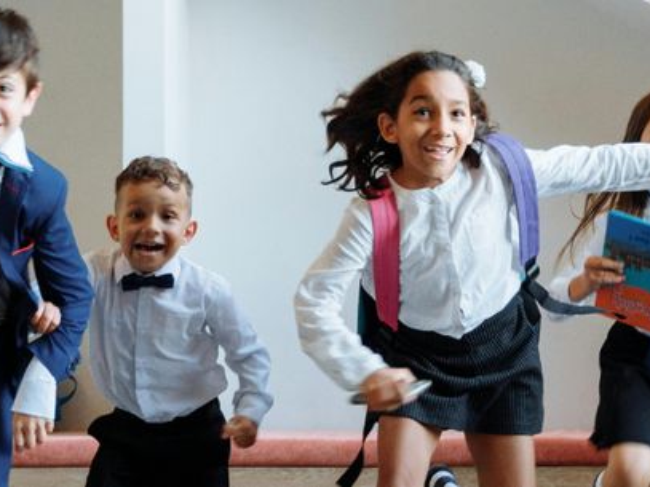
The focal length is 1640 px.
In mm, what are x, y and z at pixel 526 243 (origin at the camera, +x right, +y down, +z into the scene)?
(377, 0, 3067)

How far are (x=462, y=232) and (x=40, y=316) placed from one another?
30.3 inches

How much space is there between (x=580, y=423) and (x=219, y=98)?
5.17 ft

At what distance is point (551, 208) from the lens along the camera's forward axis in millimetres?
5282

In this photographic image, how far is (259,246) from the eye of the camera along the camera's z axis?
5.37 meters

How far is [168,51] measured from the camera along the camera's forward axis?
5137 mm

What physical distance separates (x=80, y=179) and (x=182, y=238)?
1.58 m

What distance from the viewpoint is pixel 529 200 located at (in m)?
3.07

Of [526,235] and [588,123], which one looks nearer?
[526,235]

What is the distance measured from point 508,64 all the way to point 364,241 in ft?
7.82

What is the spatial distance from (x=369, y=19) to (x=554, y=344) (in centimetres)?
122

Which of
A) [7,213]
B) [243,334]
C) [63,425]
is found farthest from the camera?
[63,425]

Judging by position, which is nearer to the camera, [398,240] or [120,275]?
[398,240]

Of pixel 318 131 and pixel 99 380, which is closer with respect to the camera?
pixel 99 380

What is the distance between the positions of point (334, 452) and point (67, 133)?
134 centimetres

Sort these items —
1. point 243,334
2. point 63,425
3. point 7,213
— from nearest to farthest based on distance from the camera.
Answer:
1. point 7,213
2. point 243,334
3. point 63,425

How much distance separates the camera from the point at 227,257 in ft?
17.6

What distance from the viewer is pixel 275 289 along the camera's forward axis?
538 cm

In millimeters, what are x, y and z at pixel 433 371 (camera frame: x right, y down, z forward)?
(199, 235, 3020)

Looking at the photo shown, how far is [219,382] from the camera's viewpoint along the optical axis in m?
3.63

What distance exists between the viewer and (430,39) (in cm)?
534

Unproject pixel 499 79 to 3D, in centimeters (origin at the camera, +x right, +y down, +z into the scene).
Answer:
(56, -53, 529)

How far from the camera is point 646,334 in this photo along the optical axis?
3.68 meters
